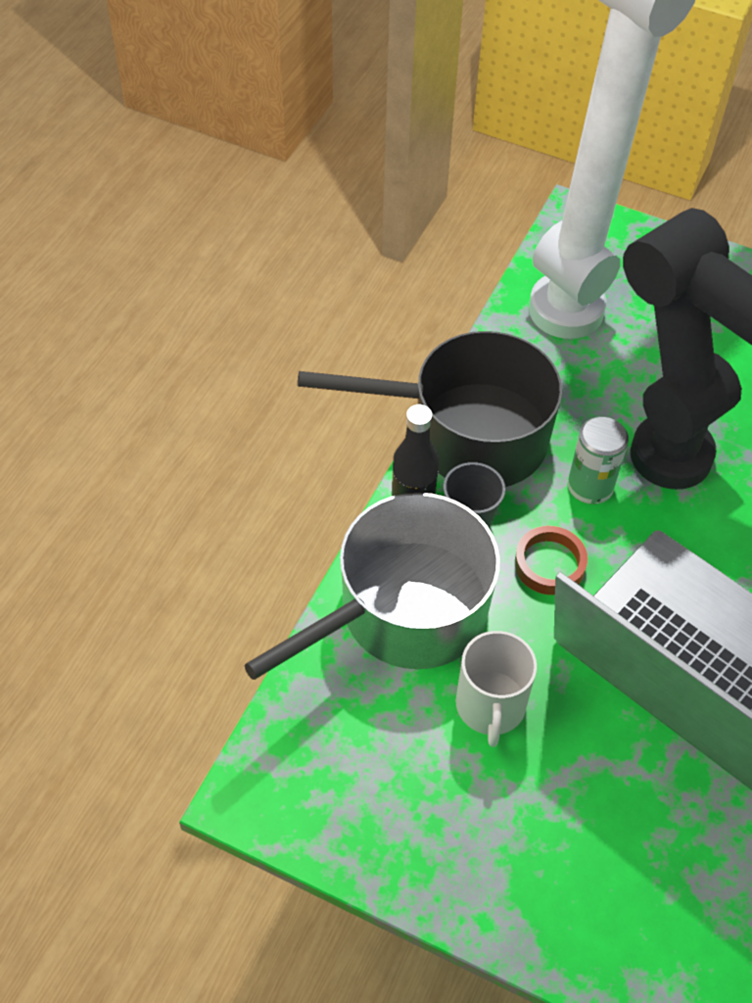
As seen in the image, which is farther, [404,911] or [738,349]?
[738,349]

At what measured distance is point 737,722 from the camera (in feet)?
4.57

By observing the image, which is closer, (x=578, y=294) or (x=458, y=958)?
(x=458, y=958)

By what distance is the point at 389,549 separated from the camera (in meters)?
1.72

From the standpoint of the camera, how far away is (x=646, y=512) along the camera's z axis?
1.77 metres

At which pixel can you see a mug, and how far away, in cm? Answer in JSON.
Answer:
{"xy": [496, 675], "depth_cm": 161.7}

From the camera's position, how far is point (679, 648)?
5.361 feet

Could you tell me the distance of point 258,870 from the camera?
2.16 m

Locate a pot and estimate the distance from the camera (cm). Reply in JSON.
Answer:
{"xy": [477, 401], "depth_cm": 187.5}

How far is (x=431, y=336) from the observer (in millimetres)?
2863

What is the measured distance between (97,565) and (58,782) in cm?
45.3

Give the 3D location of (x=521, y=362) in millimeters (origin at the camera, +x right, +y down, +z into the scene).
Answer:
(211, -201, 1831)

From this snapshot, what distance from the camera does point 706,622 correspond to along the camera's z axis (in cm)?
165.8

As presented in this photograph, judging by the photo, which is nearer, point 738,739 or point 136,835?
point 738,739

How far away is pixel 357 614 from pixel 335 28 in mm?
2446

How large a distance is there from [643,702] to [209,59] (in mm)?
2101

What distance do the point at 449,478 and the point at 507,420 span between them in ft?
0.66

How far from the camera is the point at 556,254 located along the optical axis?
1867mm

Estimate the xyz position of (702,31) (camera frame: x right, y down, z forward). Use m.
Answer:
(0.720, -1.035, 2.776)
